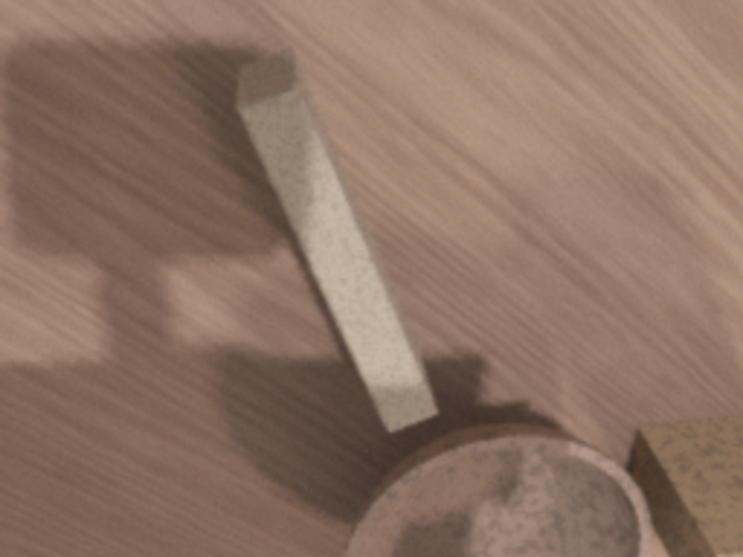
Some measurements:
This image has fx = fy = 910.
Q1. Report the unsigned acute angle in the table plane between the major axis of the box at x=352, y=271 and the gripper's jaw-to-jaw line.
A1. About 70°

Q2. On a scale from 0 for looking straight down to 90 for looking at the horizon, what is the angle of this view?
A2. About 27°

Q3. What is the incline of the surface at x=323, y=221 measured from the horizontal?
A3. About 0°

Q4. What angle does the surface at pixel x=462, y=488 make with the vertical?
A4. About 90°

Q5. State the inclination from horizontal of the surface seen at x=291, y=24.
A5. About 0°

